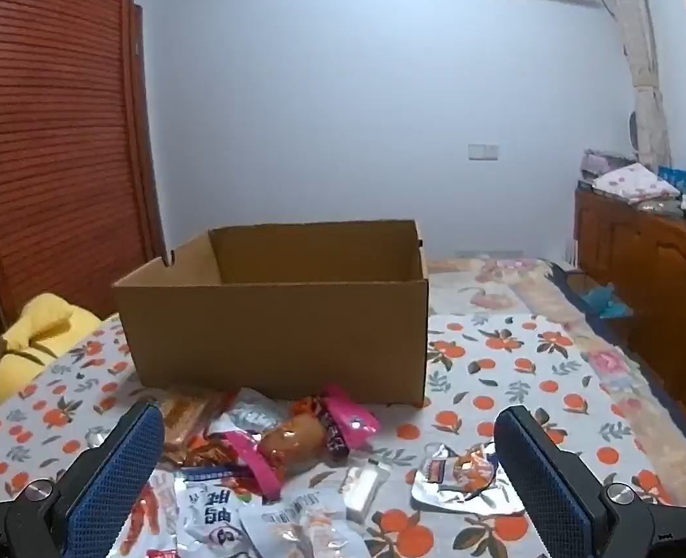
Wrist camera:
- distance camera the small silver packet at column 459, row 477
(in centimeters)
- Around 24.9 centimeters.
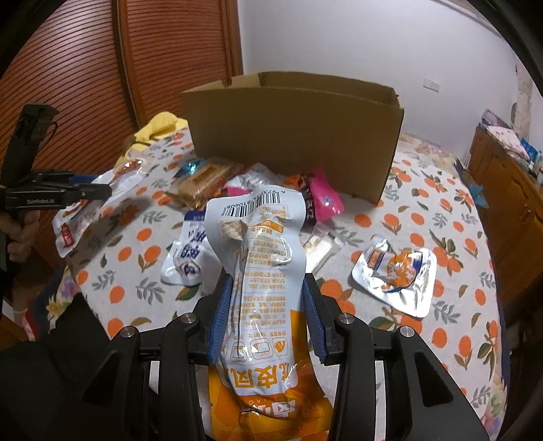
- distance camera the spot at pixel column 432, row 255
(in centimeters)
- Around 15.3 centimeters.
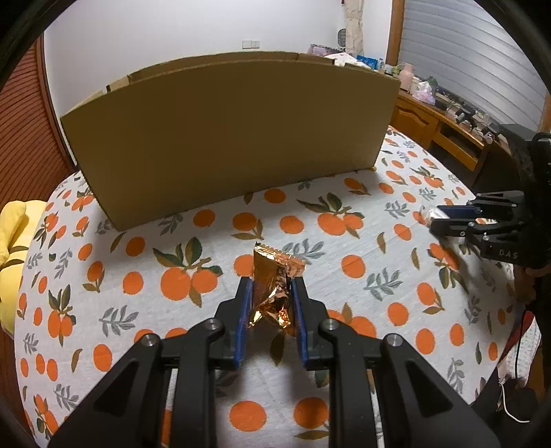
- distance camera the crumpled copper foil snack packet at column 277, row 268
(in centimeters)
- Around 11.9 centimeters.
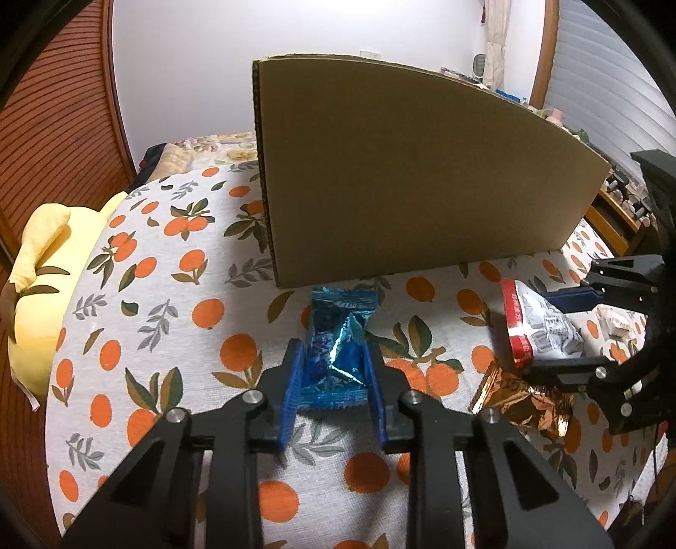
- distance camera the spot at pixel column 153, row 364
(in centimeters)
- Around 11.2 centimeters.
